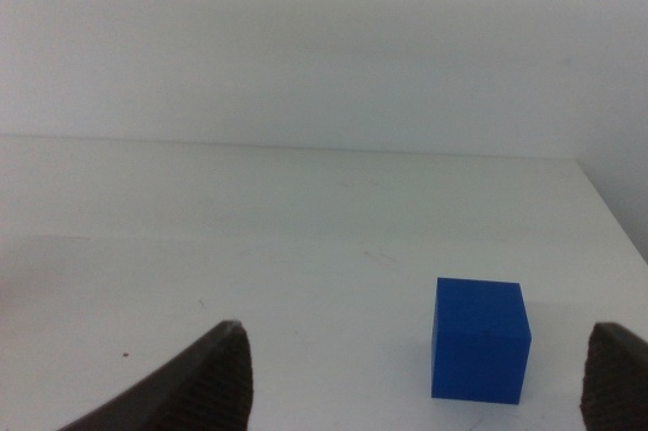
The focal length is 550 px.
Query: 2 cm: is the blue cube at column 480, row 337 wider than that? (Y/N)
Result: Y.
